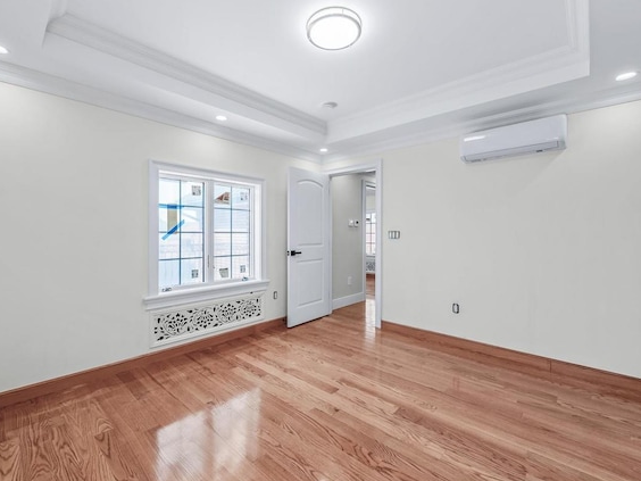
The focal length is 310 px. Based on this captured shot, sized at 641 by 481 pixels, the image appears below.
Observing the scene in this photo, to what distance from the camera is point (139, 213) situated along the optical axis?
282cm

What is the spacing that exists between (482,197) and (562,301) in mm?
1193

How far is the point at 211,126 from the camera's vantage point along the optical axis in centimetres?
331

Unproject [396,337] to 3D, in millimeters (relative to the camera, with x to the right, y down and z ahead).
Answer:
(911, 1172, 3818)

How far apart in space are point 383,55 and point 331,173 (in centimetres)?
226

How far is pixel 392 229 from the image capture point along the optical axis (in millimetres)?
3972

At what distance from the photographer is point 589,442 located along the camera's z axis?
1.93 m

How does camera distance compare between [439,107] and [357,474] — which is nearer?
[357,474]

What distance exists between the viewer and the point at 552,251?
291 cm

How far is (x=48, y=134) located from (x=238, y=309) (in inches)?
93.7

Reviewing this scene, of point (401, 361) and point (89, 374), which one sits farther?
point (401, 361)

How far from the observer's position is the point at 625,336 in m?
2.61

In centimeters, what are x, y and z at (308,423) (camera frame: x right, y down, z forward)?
(-8, 119, 204)

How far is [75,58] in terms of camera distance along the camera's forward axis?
6.85ft

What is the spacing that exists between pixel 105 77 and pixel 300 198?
7.93 feet

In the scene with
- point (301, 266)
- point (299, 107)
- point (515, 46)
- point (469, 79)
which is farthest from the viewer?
point (301, 266)

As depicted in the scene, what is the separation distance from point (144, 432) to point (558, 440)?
253 cm

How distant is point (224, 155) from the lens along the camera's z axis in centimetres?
348

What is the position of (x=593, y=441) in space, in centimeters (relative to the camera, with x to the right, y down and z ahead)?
(164, 121, 194)

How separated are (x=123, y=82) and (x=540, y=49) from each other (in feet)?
10.5

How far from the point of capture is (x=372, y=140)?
155 inches

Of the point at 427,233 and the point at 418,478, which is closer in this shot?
the point at 418,478

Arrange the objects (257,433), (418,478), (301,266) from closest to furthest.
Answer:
1. (418,478)
2. (257,433)
3. (301,266)
